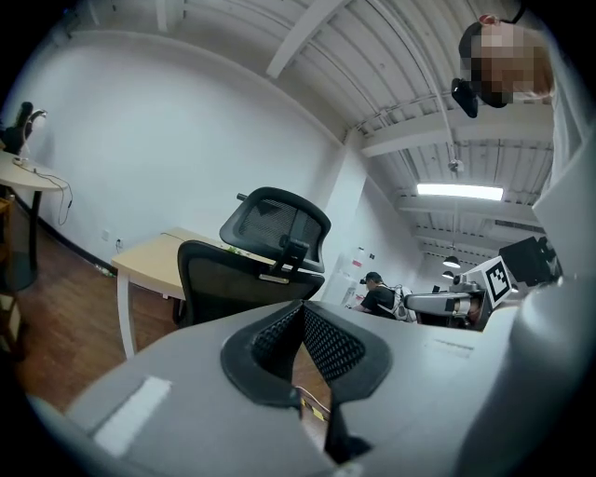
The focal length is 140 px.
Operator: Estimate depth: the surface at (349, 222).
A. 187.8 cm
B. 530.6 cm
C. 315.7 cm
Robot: A.
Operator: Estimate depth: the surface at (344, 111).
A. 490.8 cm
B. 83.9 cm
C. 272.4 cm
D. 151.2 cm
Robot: D.
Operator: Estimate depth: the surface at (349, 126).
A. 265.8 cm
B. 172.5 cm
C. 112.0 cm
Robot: B.
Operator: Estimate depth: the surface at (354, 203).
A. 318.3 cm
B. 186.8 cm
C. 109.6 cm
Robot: B.
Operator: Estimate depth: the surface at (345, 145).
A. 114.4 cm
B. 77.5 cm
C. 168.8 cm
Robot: C.
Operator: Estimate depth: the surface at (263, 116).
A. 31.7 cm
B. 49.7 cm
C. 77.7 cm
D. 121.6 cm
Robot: D.
